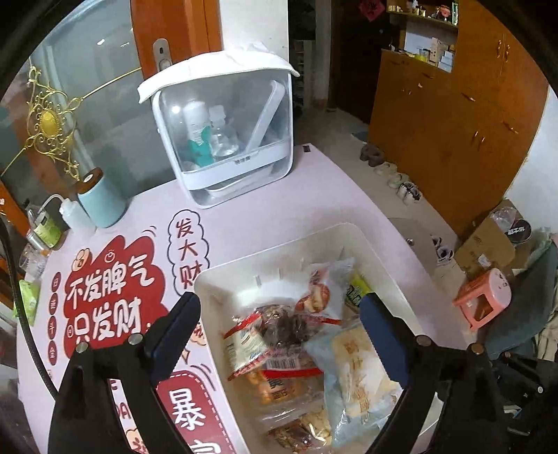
How far does the camera sit from the white bin at (216, 279)? [cm] Round it. Reply in plain English.
The depth of the white bin at (216, 279) is 29 cm.
I wonder if the surface at (151, 125) is further away from the camera than the surface at (378, 195).
No
how far away is the pale-blue bread bag from the camera in this shot
[cm] Round it. Reply in plain English.
The camera is separated from the pale-blue bread bag by 18 cm.
Give the 3D distance separating the teal cup at (101, 203) and the surface at (401, 196). [cm] Round it. Reply in plain English.
distance from the teal cup at (101, 203) to the surface at (401, 196) is roughly 181 cm
how far away is the surface at (452, 219) from the camera in this shot
[cm] Round it. Reply in plain English.
The surface at (452, 219) lies at roughly 128 cm from the camera.
